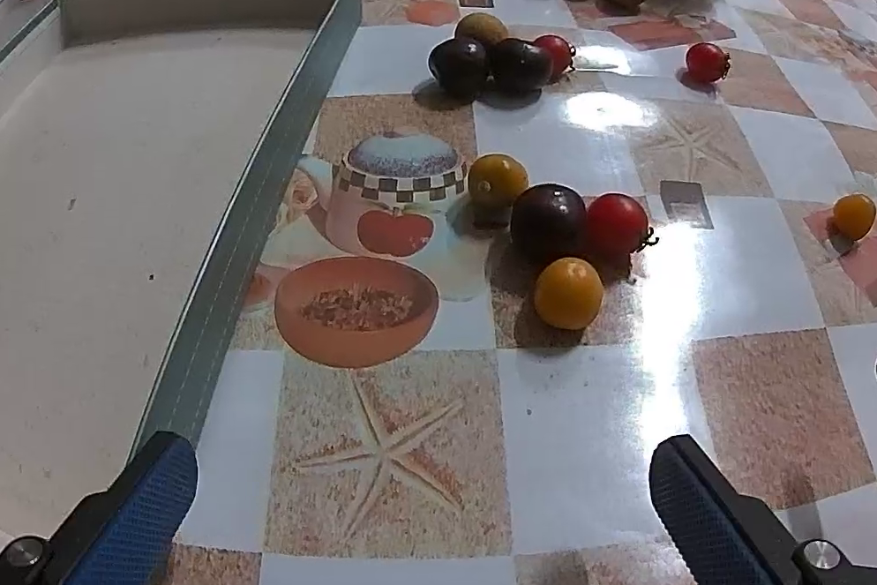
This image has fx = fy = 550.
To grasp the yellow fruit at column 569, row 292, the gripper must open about 2.1 cm.
